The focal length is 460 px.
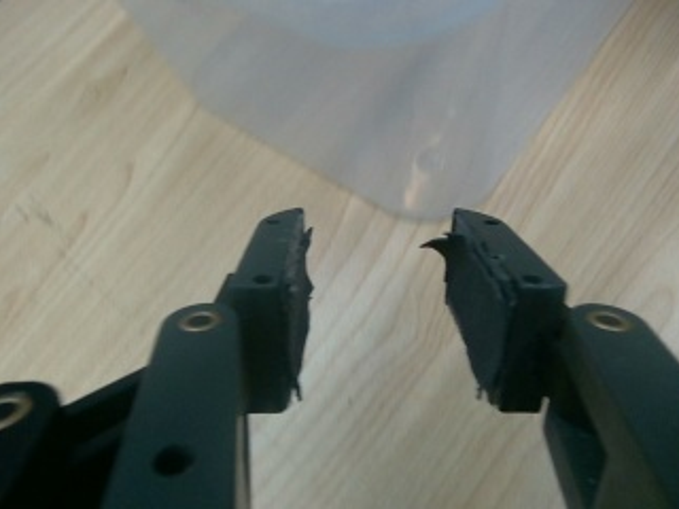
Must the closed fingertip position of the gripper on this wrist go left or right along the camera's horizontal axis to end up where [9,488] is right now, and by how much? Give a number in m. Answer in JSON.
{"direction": "left", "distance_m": 0.041}

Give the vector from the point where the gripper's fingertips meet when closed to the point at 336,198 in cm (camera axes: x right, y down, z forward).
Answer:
(-0.8, -1.9, 8.6)

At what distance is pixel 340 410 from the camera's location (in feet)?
0.514

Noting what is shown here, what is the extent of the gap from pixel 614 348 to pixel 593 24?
0.186 m

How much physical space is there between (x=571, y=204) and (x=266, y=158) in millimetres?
130

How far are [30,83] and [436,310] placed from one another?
29.5 cm

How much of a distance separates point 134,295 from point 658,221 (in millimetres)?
205

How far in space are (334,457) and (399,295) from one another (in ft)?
0.194

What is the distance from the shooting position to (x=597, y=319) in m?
0.074

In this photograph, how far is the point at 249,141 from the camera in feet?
0.723

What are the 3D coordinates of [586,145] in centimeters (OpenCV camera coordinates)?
(9.4, -4.2, 17.3)

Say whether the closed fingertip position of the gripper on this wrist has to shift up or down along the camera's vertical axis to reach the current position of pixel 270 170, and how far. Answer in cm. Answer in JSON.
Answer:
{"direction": "up", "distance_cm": 3.3}

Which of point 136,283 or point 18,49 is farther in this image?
point 18,49

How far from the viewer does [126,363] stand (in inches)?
7.36

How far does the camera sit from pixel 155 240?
0.209 metres

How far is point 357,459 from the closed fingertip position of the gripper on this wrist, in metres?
0.082

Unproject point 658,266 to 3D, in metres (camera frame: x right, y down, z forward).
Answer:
(0.105, 0.004, 0.149)

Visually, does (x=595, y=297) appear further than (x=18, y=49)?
No

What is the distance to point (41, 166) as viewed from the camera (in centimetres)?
25.5

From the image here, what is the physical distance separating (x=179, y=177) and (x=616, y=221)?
0.187m

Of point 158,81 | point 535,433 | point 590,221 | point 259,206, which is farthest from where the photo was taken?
point 158,81

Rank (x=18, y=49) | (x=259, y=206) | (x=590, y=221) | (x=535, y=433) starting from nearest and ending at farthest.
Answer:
1. (x=535, y=433)
2. (x=590, y=221)
3. (x=259, y=206)
4. (x=18, y=49)

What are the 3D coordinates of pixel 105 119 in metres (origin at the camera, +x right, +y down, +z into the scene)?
(-0.131, -0.075, 0.257)

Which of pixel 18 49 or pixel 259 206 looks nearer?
pixel 259 206

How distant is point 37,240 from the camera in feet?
0.755

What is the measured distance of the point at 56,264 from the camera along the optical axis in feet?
0.722

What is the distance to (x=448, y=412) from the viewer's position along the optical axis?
0.484 ft
